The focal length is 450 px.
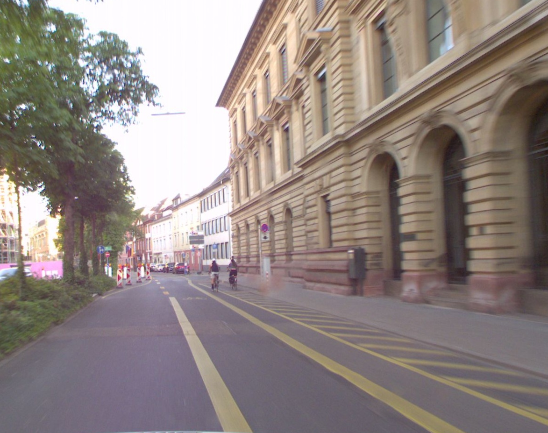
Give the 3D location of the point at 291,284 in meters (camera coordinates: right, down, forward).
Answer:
(0.73, 3.54, 24.34)

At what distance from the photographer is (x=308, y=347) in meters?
7.98

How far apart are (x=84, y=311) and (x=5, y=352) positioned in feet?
22.8

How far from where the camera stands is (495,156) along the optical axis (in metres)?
11.7

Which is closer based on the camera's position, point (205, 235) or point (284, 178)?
point (284, 178)

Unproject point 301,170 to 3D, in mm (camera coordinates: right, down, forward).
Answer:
(1117, -2217, 24016)

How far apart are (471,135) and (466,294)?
153 inches

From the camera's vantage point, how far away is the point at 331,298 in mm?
16895

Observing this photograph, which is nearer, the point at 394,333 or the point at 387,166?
the point at 394,333

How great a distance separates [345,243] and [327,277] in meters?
1.83

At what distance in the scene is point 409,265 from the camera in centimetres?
1454

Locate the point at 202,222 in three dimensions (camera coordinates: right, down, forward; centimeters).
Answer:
(-1075, 82, 6684)

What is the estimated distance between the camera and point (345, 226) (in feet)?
59.3

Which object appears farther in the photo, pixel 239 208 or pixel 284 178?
pixel 239 208

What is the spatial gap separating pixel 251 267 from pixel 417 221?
2211 cm

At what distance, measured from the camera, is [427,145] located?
14.2m

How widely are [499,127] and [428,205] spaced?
3109 millimetres

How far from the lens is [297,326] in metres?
10.5

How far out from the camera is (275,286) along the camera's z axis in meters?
24.4

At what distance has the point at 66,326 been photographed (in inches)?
390

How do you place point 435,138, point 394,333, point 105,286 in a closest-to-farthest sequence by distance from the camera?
point 394,333 < point 435,138 < point 105,286

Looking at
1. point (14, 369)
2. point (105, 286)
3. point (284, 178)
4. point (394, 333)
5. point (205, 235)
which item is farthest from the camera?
point (205, 235)

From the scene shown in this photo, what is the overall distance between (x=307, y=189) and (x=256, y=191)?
12672 mm
